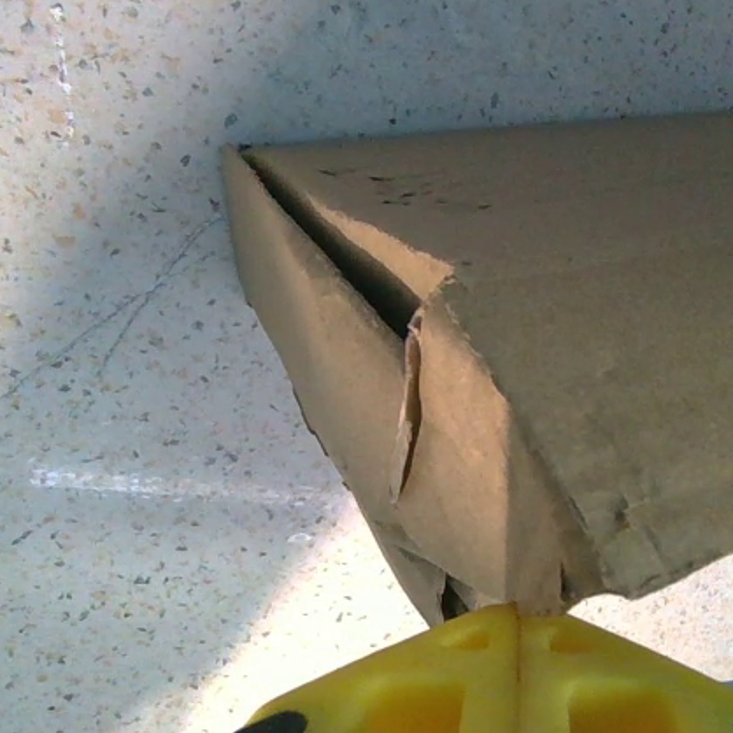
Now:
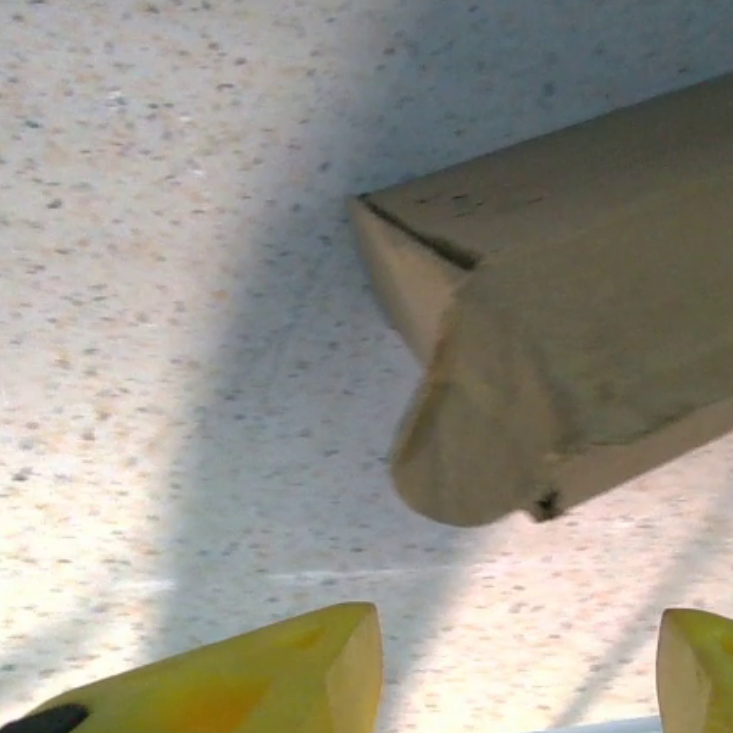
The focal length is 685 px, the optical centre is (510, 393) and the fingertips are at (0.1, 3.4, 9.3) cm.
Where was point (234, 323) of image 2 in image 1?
[78, 279]
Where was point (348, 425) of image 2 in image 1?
[198, 414]
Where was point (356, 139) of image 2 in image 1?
[276, 98]
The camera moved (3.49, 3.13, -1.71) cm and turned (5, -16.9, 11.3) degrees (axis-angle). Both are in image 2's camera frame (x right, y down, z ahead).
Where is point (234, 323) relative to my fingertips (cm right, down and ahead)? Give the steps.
In image 1: (78, 279)
Lens distortion: small
Corrected for the turn = (78, 279) rotated by (-5, 16.9, -11.3) degrees = (317, 407)
Shift in y = 407 − 323 = 84 px
Pixels from centre = 407 − 393 = 14 px
Depth = (focal length × move down − pixels from centre × move ahead) / shift = (685 × 3.13 − 14 × (-1.71)) / 84 = (2144.05 − (-23.94)) / 84 = 2167.99 / 84 = 25.8 cm
Right of the camera = (x − centre x) × depth / focal length = (234 − 510) × 25.8 / 685 = -10.4 cm
Down from the camera = (y − centre y) × depth / focal length = (323 − 393) × 25.8 / 685 = -2.6 cm
From the fingertips = (right, down, depth) − fingertips = (-10.4, -2.6, 25.8) − (0.1, 3.4, 9.3) = (-10.5, -6.0, 16.5) cm
Would closing now pinch that exact spot? no
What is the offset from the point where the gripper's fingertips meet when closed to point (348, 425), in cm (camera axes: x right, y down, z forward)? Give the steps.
In image 1: (198, 414)
Lens distortion: small
Corrected for the turn = (198, 414) rotated by (-5, 16.9, -11.3) degrees = (431, 508)
Shift in x = 431 − 348 = 83 px
Pixels from centre = 431 − 510 = -79 px
Depth = (focal length × move right − pixels from centre × move ahead) / shift = (685 × 3.49 − (-79) × (-1.71)) / 83 = (2390.65 − 135.09) / 83 = 2255.56 / 83 = 27.2 cm
Right of the camera = (x − centre x) × depth / focal length = (348 − 510) × 27.2 / 685 = -6.4 cm
Down from the camera = (y − centre y) × depth / focal length = (425 − 393) × 27.2 / 685 = 1.3 cm
From the fingertips = (right, down, depth) − fingertips = (-6.4, 1.3, 27.2) − (0.1, 3.4, 9.3) = (-6.5, -2.1, 17.9) cm
Would closing now pinch that exact spot? no
